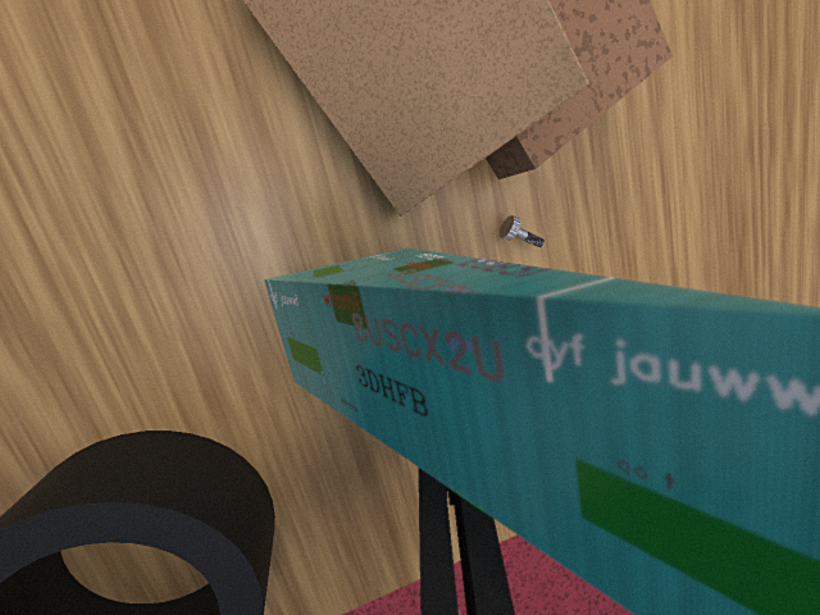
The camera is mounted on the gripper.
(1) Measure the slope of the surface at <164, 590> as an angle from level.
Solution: approximately 0 degrees
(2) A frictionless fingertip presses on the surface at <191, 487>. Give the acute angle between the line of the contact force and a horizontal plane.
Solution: approximately 0 degrees
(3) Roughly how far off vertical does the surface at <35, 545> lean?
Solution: approximately 90 degrees
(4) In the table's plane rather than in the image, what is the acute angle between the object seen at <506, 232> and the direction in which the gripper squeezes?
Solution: approximately 24 degrees
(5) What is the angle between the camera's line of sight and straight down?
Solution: approximately 18 degrees
